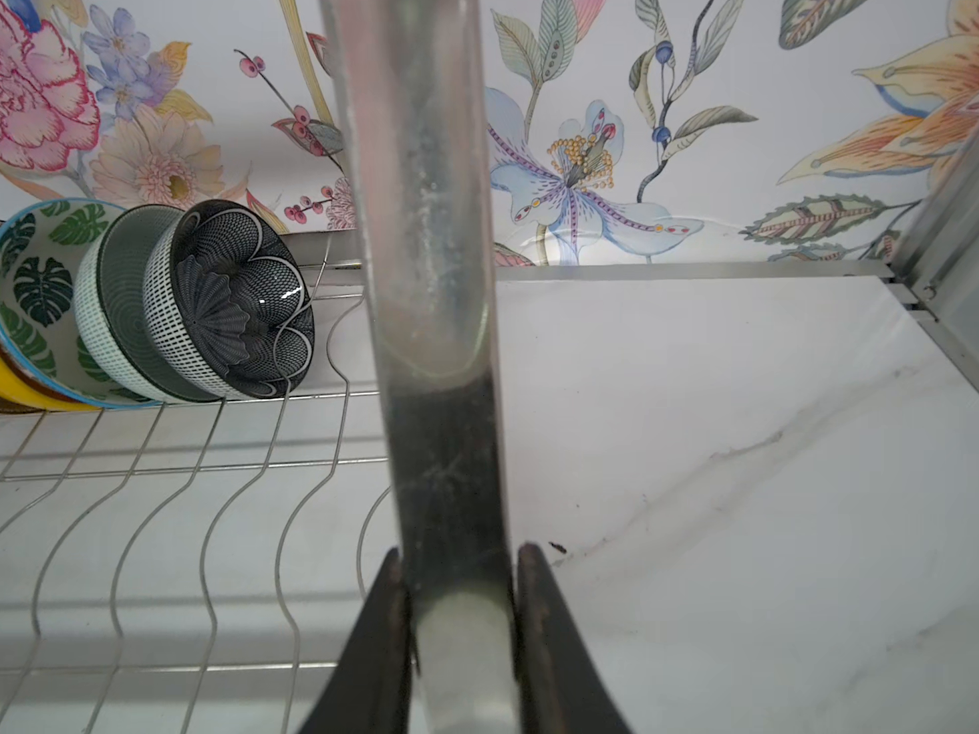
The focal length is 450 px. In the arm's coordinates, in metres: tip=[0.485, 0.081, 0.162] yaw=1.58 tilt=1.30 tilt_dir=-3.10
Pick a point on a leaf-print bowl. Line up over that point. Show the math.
Leaf-print bowl: pixel (40, 247)
Going straight down, the gripper lands at: (462, 577)
Gap right in the image ~ -0.231 m
Gap up in the image ~ 0.166 m
Image right, in the arm's axes = (cos(yaw), sin(yaw)) = (cos(1.58), sin(1.58)) = (-0.009, 1.000)
Image up, in the arm's axes = (-sin(yaw), cos(yaw)) = (-1.000, -0.009)
Move = gap right * image right + gap up * image up = -0.231 * (-0.009, 1.000) + 0.166 * (-1.000, -0.009) = (-0.164, -0.232) m
Goal = tip + move = (0.485, 0.081) + (-0.164, -0.232) = (0.321, -0.151) m
Distance to move = sqrt((-0.164)**2 + (-0.232)**2) = 0.284 m
Already lined up (within 0.02 m)? 0.284 >= 0.02, so no
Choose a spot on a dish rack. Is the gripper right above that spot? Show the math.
Dish rack: pixel (80, 567)
Going straight down, the gripper lands at: (462, 577)
Gap right in the image ~ -0.219 m
Gap up in the image ~ 0.059 m
Image right, in the arm's axes = (cos(yaw), sin(yaw)) = (cos(1.58), sin(1.58)) = (-0.009, 1.000)
Image up, in the arm's axes = (-sin(yaw), cos(yaw)) = (-1.000, -0.009)
Move = gap right * image right + gap up * image up = -0.219 * (-0.009, 1.000) + 0.059 * (-1.000, -0.009) = (-0.057, -0.220) m
Goal = tip + move = (0.485, 0.081) + (-0.057, -0.220) = (0.428, -0.139) m
Distance to move = sqrt((-0.057)**2 + (-0.220)**2) = 0.227 m
Lined up (within 0.02 m)? 0.227 >= 0.02, so no
